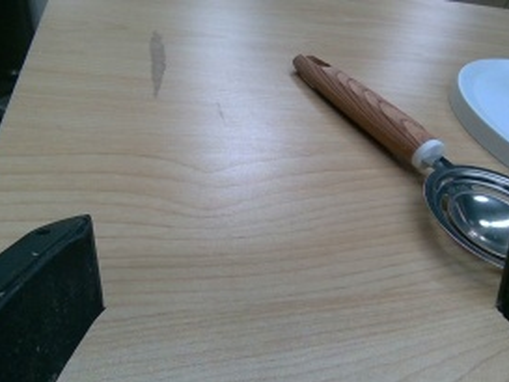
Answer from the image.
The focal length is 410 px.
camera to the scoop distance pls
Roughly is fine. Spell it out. nineteen centimetres
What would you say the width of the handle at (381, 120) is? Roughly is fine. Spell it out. two centimetres
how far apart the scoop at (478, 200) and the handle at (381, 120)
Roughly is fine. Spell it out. seven centimetres
